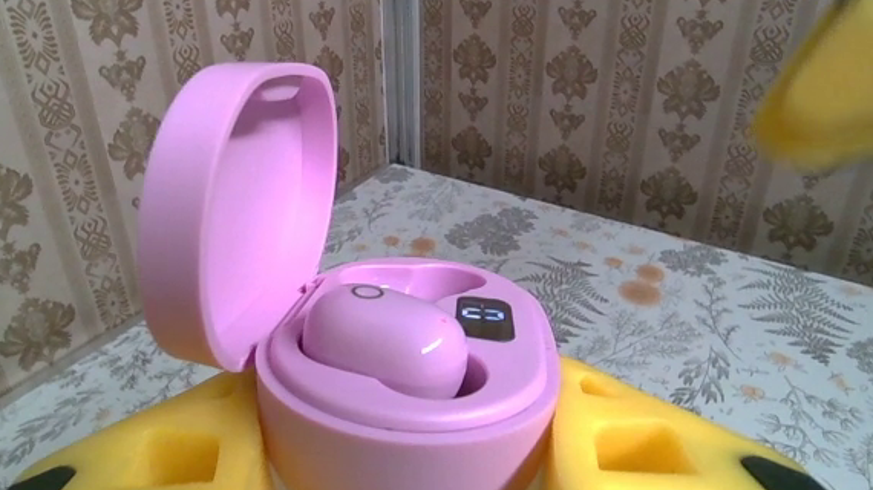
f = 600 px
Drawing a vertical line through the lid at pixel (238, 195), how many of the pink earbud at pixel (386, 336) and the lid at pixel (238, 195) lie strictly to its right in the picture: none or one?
One.
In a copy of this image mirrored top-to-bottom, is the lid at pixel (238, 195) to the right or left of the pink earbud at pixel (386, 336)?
Left.
